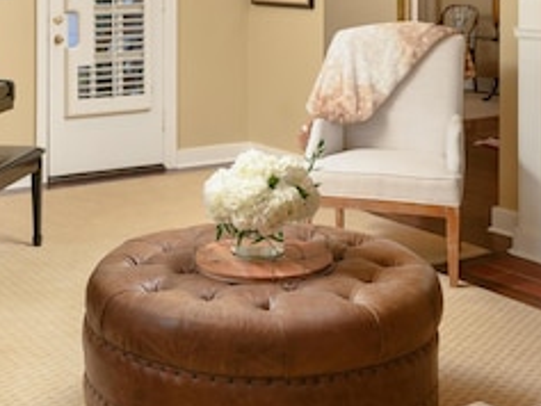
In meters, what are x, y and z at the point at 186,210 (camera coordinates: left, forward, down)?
(0.47, 5.92, 0.04)

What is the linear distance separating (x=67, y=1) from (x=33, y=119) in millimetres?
762

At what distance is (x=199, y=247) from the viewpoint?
3.16m

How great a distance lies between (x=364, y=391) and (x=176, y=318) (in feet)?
1.58

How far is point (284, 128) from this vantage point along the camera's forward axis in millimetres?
7082

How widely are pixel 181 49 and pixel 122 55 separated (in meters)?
0.43

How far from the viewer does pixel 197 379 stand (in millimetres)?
2564

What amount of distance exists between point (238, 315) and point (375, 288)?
0.40m

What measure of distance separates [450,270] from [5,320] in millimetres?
1831

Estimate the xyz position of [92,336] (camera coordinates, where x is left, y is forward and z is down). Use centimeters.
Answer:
(46, 280, 34)

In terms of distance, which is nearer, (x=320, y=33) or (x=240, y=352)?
(x=240, y=352)

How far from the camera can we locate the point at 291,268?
2.95m

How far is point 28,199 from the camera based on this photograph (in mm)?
6199

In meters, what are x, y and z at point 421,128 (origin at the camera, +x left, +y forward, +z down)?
(-0.70, 5.00, -0.35)

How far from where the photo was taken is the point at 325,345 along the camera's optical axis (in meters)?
2.55

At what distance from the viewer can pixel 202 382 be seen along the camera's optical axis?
8.41ft

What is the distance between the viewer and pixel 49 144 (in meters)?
6.58

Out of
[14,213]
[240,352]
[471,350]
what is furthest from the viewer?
[14,213]

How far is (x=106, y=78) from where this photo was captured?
22.1 feet

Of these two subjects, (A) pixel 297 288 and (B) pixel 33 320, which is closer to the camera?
(A) pixel 297 288

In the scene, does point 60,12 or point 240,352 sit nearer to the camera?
point 240,352

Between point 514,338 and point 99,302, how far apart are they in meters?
1.78

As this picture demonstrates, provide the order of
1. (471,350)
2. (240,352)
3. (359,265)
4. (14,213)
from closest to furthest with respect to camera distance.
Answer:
(240,352), (359,265), (471,350), (14,213)
